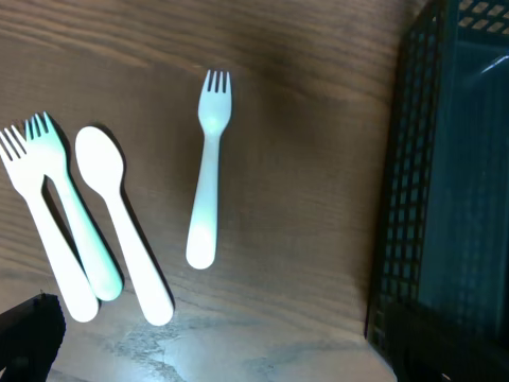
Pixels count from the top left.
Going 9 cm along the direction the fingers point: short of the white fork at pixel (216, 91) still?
Yes
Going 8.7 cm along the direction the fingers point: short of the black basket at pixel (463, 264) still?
Yes
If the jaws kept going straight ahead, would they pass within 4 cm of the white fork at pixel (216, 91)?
Yes
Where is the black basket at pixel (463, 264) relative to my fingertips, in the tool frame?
You'd move 19.3 cm right, 9.6 cm down and 14.4 cm forward.
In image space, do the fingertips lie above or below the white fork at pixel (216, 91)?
The fingertips appear below the white fork at pixel (216, 91) in the shot.
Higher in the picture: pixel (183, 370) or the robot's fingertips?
The robot's fingertips are higher in the picture.
